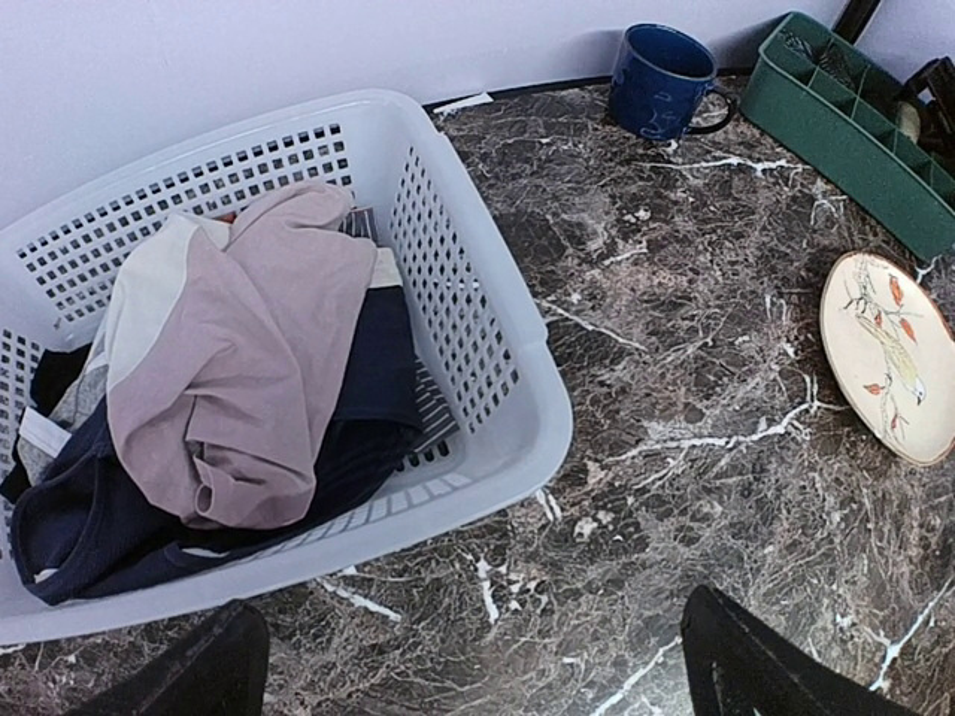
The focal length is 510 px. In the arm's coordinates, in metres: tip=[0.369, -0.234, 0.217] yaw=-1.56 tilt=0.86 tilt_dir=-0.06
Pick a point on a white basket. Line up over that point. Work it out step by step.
White basket: at (373, 142)
Spot straight below the gripper: (448, 601)
Gap right in the picture ≈ -0.053 m
Gap up in the picture ≈ 0.273 m
Picture right, in the arm's axes = (cos(yaw), sin(yaw)) = (cos(-1.56), sin(-1.56)) = (0.011, -1.000)
Picture up, in the arm's axes = (-sin(yaw), cos(yaw)) = (1.000, 0.011)
Move = gap right × picture right + gap up × picture up = -0.053 × (0.011, -1.000) + 0.273 × (1.000, 0.011) = (0.272, 0.056) m
New position = tip + move = (0.369, -0.234) + (0.272, 0.056) = (0.641, -0.178) m
Distance to move = √(0.272² + 0.056²) = 0.278 m
Lined up already (within 0.02 m)? 0.278 ≥ 0.02, so no
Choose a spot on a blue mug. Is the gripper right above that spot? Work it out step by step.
Blue mug: at (664, 73)
Spot straight below the gripper: (448, 601)
Gap right in the picture ≈ 0.174 m
Gap up in the picture ≈ 0.376 m
Picture right, in the arm's axes = (cos(yaw), sin(yaw)) = (cos(-1.56), sin(-1.56)) = (0.011, -1.000)
Picture up, in the arm's axes = (-sin(yaw), cos(yaw)) = (1.000, 0.011)
Move = gap right × picture right + gap up × picture up = 0.174 × (0.011, -1.000) + 0.376 × (1.000, 0.011) = (0.378, -0.170) m
New position = tip + move = (0.369, -0.234) + (0.378, -0.170) = (0.747, -0.404) m
Distance to move = √(0.378² + (-0.170)²) = 0.414 m
Lined up (within 0.02 m)? 0.414 ≥ 0.02, so no
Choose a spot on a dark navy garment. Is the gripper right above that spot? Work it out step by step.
Dark navy garment: at (87, 525)
Spot straight below the gripper: (448, 601)
Gap right in the picture ≈ -0.185 m
Gap up in the picture ≈ 0.022 m
Picture right, in the arm's axes = (cos(yaw), sin(yaw)) = (cos(-1.56), sin(-1.56)) = (0.011, -1.000)
Picture up, in the arm's axes = (-sin(yaw), cos(yaw)) = (1.000, 0.011)
Move = gap right × picture right + gap up × picture up = -0.185 × (0.011, -1.000) + 0.022 × (1.000, 0.011) = (0.020, 0.185) m
New position = tip + move = (0.369, -0.234) + (0.020, 0.185) = (0.389, -0.049) m
Distance to move = √(0.020² + 0.185²) = 0.186 m
Lined up (within 0.02 m)? 0.186 ≥ 0.02, so no
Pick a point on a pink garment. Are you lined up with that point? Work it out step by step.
Pink garment: at (230, 321)
Spot straight below the gripper: (448, 601)
Gap right in the picture ≈ -0.117 m
Gap up in the picture ≈ 0.134 m
Picture right, in the arm's axes = (cos(yaw), sin(yaw)) = (cos(-1.56), sin(-1.56)) = (0.011, -1.000)
Picture up, in the arm's axes = (-sin(yaw), cos(yaw)) = (1.000, 0.011)
Move = gap right × picture right + gap up × picture up = -0.117 × (0.011, -1.000) + 0.134 × (1.000, 0.011) = (0.133, 0.118) m
New position = tip + move = (0.369, -0.234) + (0.133, 0.118) = (0.502, -0.116) m
Distance to move = √(0.133² + 0.118²) = 0.178 m
Lined up (within 0.02 m)? 0.178 ≥ 0.02, so no
